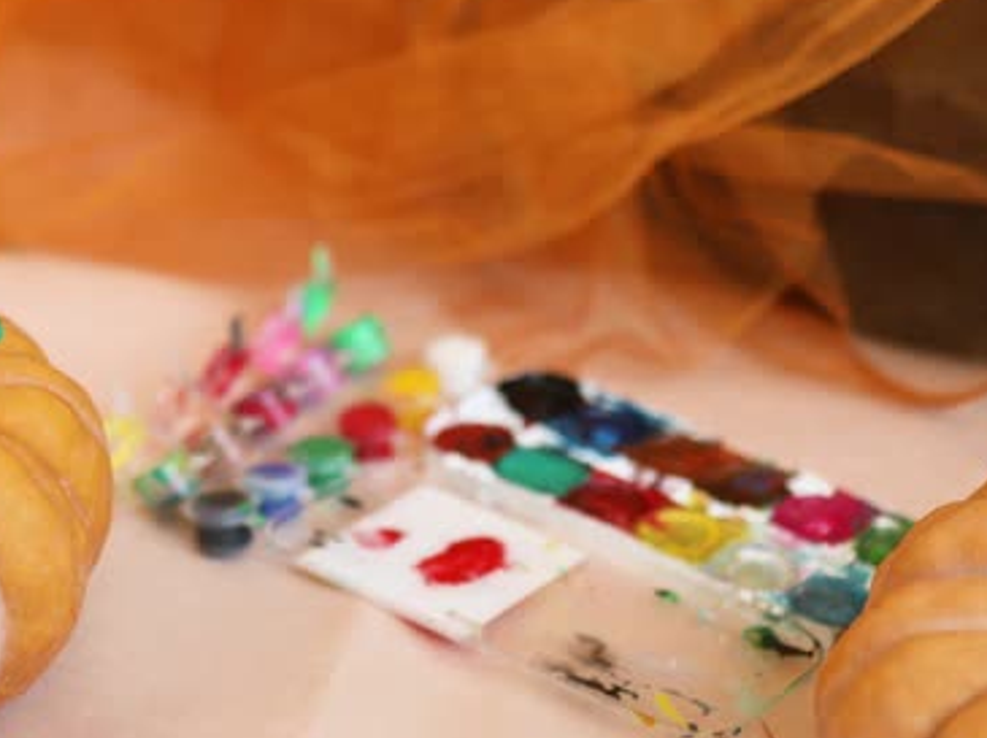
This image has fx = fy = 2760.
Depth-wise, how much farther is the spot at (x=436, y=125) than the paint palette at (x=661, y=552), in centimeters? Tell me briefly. Estimated 15.7cm.
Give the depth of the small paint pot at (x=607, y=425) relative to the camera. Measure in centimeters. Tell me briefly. Somewhere near 102.0cm.
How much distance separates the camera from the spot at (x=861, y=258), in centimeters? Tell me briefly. 108.0cm from the camera.
